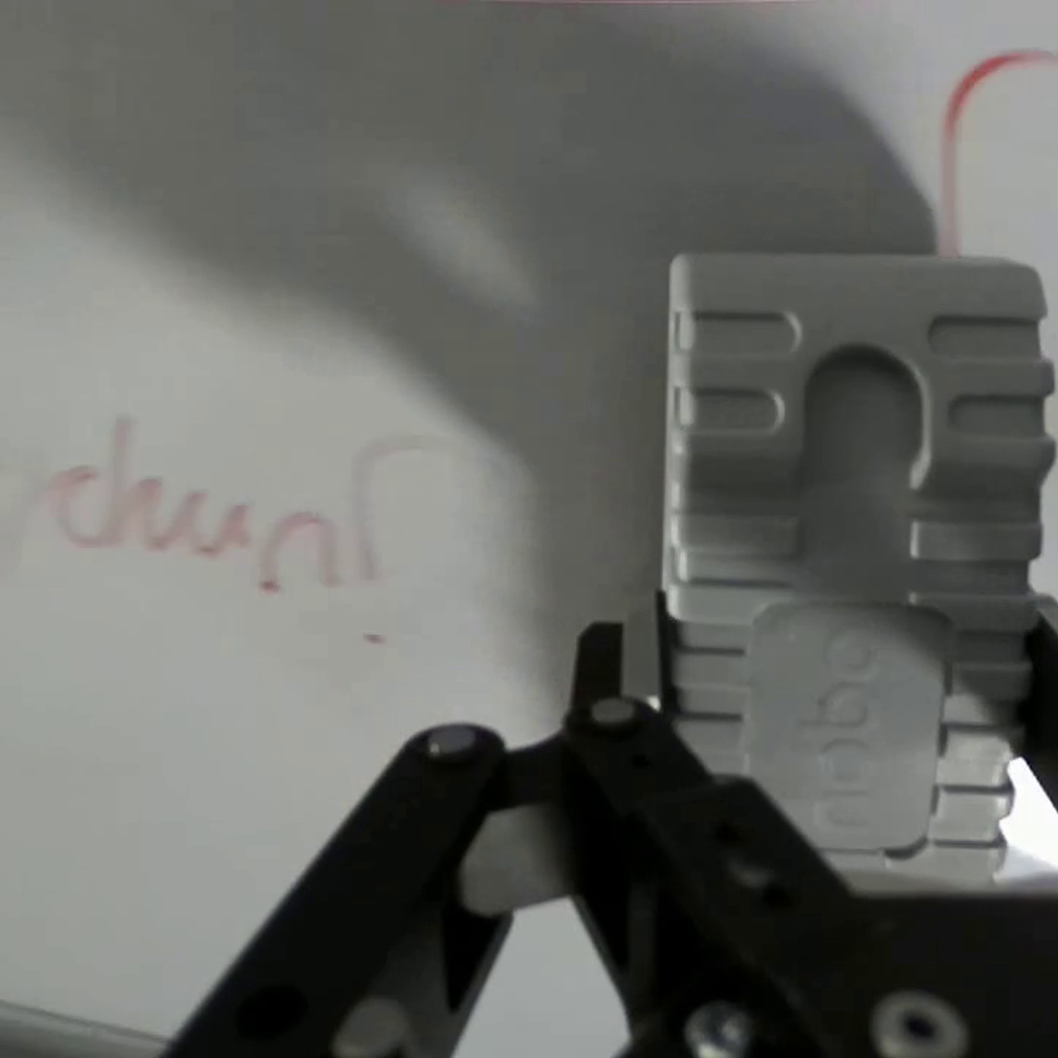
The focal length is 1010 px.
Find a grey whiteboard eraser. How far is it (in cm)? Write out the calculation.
Pixel: (863, 376)
Edges: (663, 562), (1027, 572)
Span in pixels = √((1027 − 663)² + (572 − 562)²) = 364 px
Physical span ≈ 5.4 cm
Depth = focal length × physical span ÷ span in pixels = 1010 × 5.4 ÷ 364 = 15.0 cm
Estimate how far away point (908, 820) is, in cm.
15.6
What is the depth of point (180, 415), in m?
0.21
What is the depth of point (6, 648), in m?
0.23
